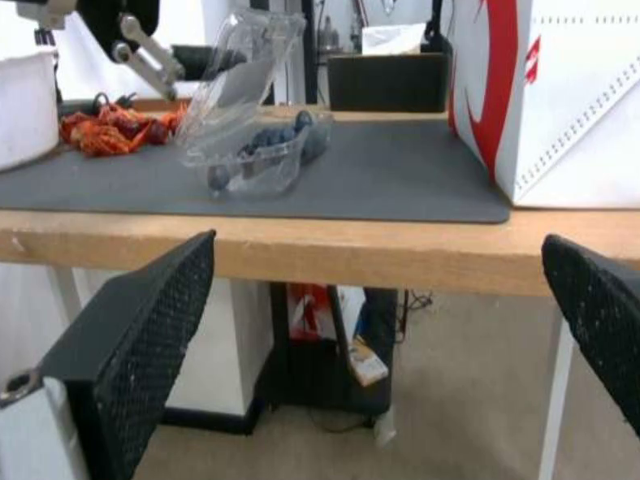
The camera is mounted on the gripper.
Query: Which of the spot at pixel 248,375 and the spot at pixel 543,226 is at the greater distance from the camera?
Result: The spot at pixel 248,375
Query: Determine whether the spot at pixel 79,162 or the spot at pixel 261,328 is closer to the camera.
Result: The spot at pixel 79,162
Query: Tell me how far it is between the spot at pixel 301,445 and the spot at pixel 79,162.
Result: Around 888mm
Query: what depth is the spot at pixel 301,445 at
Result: Around 1163mm
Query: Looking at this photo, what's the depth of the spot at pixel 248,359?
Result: Around 1227mm
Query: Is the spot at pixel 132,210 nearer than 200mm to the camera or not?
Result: No
